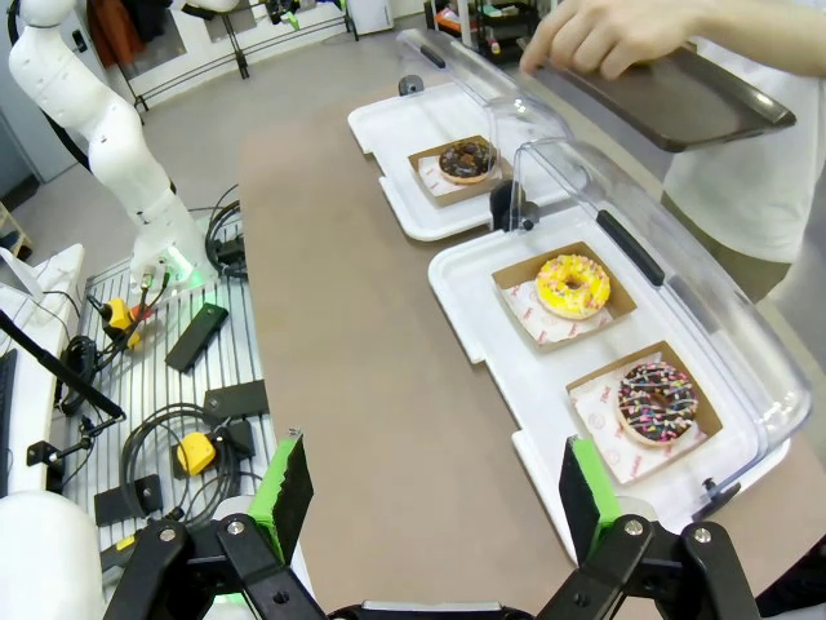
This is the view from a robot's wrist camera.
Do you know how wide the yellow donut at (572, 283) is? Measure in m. About 0.093 meters across.
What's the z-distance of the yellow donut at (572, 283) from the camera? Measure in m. Its depth is about 0.574 meters.
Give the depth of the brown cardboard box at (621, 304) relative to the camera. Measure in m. Looks like 0.548 meters.
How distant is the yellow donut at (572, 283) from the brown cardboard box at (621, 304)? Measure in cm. Best guess: 6.9 centimeters.
